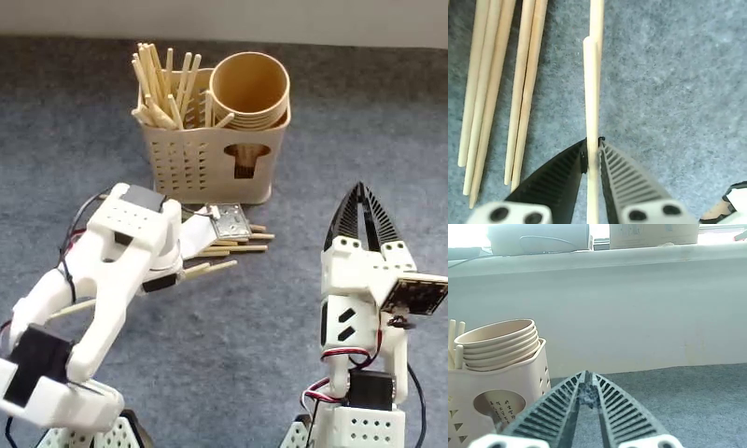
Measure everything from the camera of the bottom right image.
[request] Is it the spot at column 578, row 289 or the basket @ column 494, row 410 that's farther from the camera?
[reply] the spot at column 578, row 289
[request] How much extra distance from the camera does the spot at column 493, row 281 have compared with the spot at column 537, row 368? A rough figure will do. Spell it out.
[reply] nine inches
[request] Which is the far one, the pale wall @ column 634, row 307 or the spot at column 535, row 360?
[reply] the pale wall @ column 634, row 307
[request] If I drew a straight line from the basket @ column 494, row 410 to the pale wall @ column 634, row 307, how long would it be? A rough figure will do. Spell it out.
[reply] thirteen inches
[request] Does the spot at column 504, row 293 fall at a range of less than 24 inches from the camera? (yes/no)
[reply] yes
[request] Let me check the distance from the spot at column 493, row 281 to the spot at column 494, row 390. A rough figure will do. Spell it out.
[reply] twelve inches
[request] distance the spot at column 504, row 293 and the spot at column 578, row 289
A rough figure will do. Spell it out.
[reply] six inches
